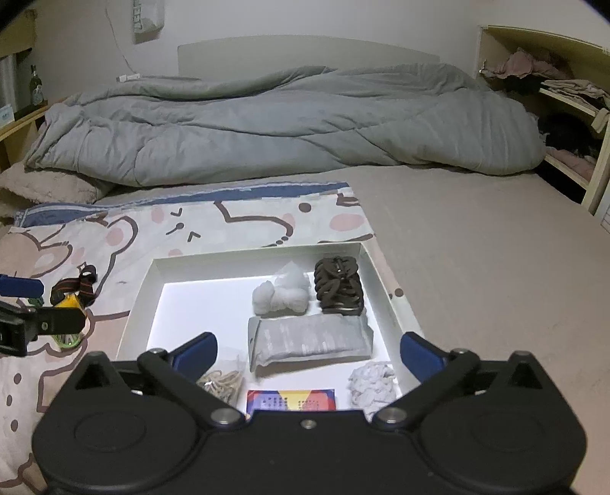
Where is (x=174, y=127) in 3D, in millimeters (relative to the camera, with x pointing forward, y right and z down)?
(696, -401, -404)

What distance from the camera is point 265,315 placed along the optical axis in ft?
1.21

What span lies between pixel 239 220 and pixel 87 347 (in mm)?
354

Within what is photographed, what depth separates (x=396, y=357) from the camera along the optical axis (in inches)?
11.98

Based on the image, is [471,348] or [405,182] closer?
[471,348]

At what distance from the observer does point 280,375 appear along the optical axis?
30.4 centimetres

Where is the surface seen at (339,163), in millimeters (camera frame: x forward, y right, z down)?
(746, 78, -278)

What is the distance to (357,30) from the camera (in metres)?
0.89

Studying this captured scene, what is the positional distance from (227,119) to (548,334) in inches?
35.14

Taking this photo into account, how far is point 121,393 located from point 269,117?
0.78 m

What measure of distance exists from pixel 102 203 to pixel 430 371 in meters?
0.89

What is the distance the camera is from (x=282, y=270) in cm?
38.7

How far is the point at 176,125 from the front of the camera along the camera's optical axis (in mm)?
703

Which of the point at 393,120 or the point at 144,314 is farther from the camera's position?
the point at 393,120

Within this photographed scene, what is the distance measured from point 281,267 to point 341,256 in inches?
3.58

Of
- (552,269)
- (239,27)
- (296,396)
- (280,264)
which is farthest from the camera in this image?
(239,27)

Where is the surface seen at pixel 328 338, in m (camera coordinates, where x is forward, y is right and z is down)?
(0.320, 0.019, 0.085)

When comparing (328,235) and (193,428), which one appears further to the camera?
(328,235)

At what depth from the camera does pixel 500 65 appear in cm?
83.7

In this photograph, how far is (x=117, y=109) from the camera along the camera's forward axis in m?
0.66

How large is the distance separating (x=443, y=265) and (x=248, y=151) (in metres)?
0.54

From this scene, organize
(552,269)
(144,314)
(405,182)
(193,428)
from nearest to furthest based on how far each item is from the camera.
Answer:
(193,428) < (144,314) < (552,269) < (405,182)

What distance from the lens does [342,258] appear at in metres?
0.39
